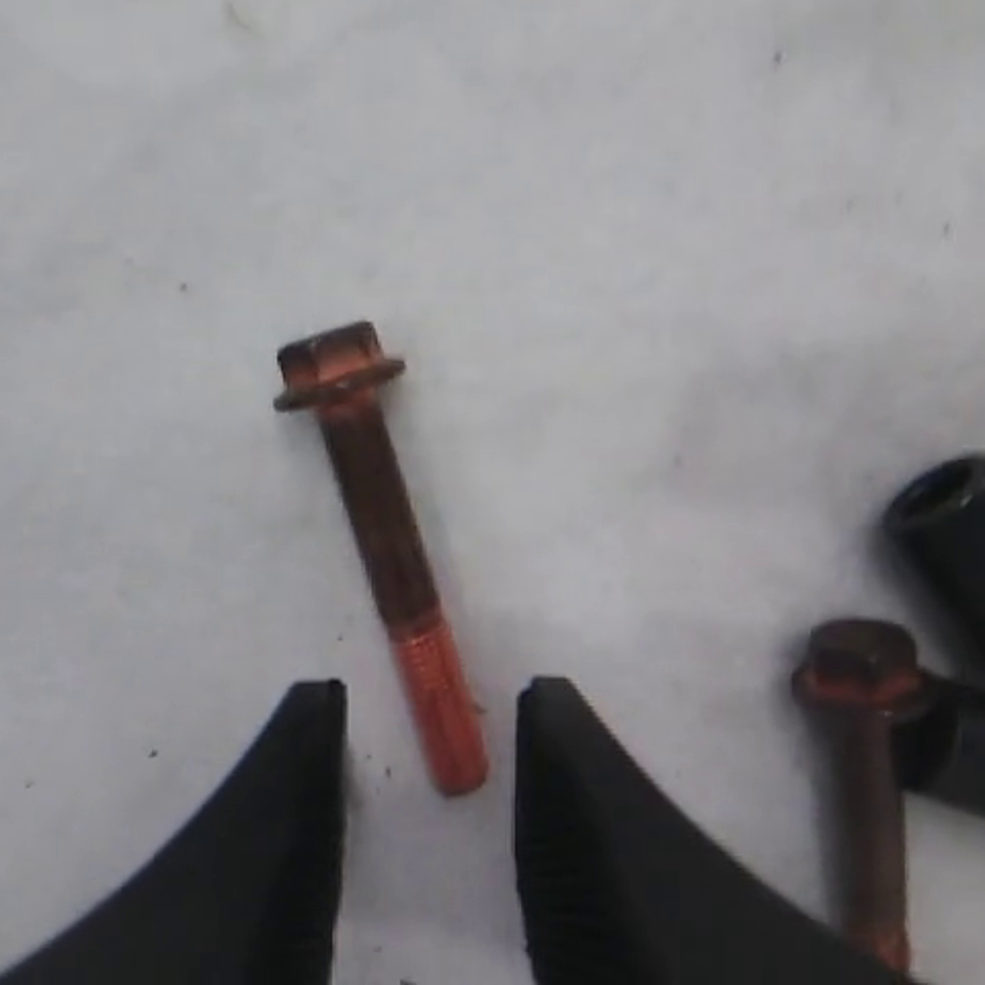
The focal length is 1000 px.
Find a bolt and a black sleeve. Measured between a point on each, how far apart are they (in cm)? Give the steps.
Bolt: pixel (378, 546), depth ≈ 16.3 cm
Black sleeve: pixel (981, 555), depth ≈ 15.7 cm
Difference across the image ≈ 9.4 cm
Depth difference = 16.3 - 15.7 = 0.6 cm
Distance = √(difference across the image² + depth difference²) = √(9.4² + 0.6²) = 9.4 cm
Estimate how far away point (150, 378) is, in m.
0.171
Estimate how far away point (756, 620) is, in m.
0.175
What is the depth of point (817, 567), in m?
0.174
